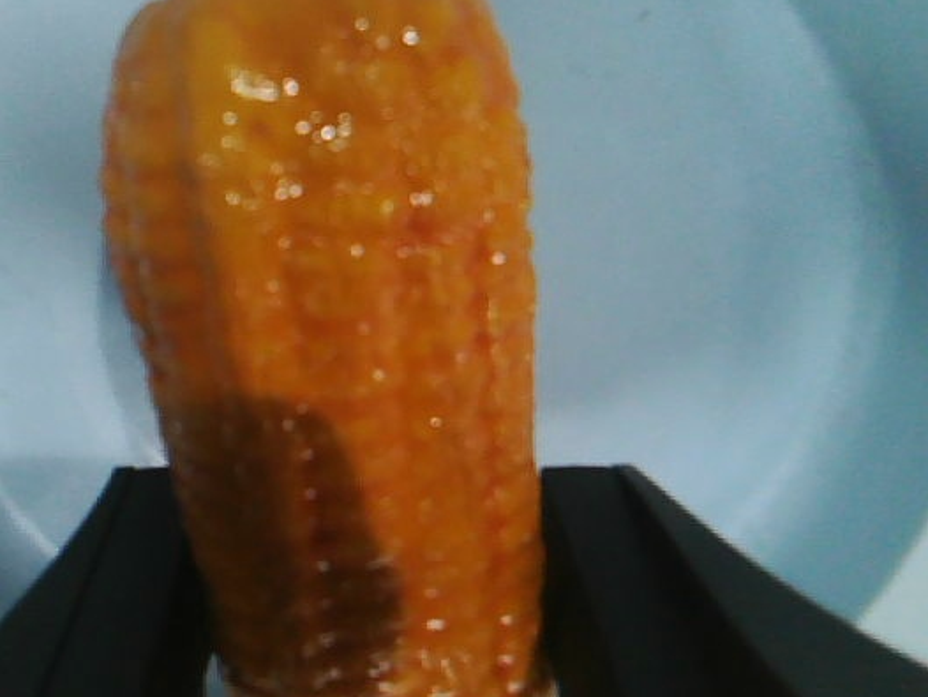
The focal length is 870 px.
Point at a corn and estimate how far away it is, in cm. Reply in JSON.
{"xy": [329, 251], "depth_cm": 7.6}
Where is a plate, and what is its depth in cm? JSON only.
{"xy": [720, 161], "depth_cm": 13.9}
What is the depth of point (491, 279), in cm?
8.4
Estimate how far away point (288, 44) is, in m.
0.074
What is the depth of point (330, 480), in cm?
8.3
